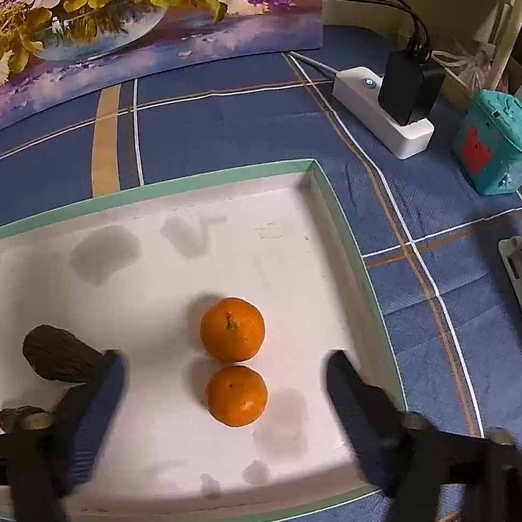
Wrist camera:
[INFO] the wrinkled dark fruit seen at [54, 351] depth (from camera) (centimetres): 18.8
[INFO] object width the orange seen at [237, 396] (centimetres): 3.4
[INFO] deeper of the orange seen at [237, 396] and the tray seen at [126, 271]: tray
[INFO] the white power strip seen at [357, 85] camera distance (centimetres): 28.5
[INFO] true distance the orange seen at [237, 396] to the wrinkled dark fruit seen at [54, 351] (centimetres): 11.8
